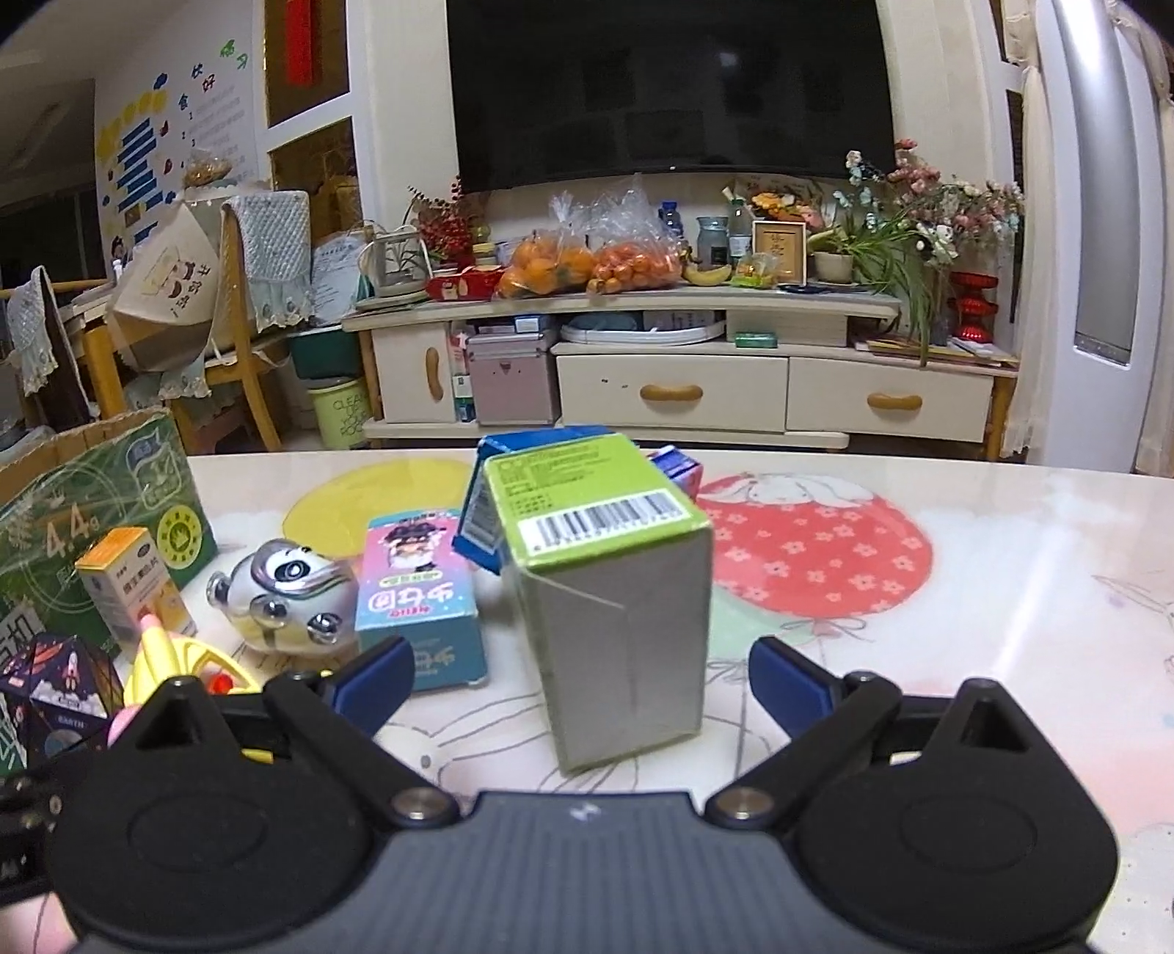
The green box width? Somewhere near 4.8 centimetres.
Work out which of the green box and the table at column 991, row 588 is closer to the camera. Closer: the green box
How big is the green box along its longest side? 10.0 centimetres end to end.
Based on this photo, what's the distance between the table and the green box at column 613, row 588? It's about 19.8 centimetres.
